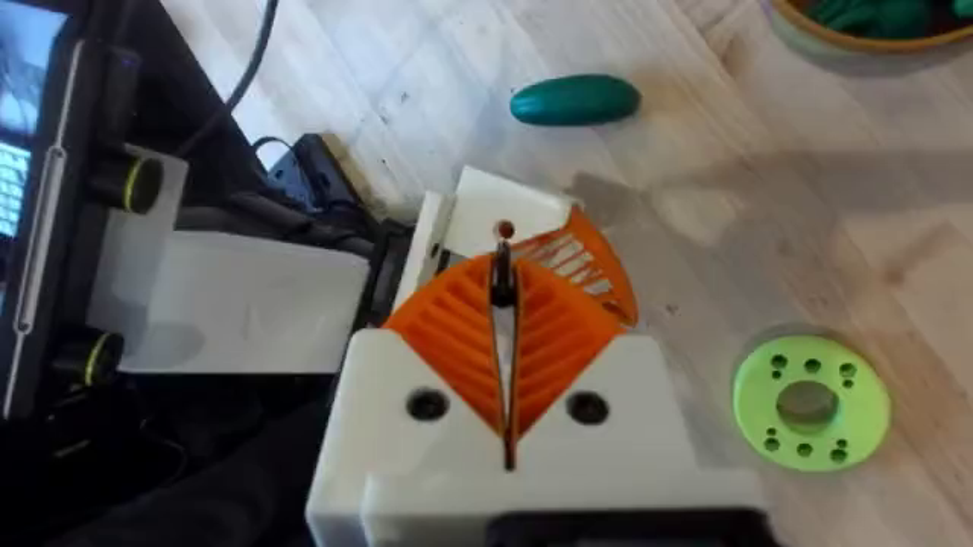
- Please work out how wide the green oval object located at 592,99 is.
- around 33 mm
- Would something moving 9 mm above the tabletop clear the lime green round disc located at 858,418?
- no
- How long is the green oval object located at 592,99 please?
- around 88 mm
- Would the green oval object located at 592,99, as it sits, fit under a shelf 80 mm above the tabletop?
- yes
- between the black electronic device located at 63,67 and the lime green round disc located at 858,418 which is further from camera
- the lime green round disc
